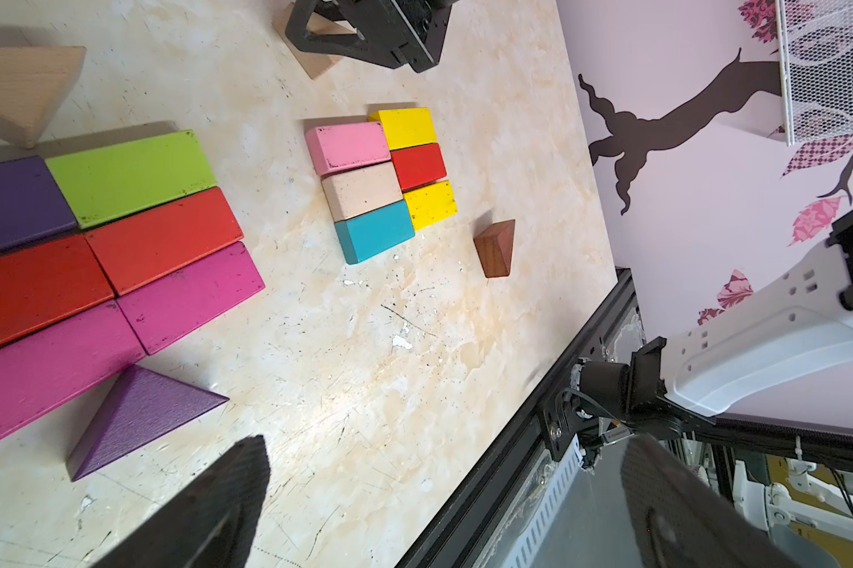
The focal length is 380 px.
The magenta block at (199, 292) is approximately 0.028 m in width.
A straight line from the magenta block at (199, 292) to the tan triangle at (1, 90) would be 0.101 m long.
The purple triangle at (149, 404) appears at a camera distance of 0.162 m.
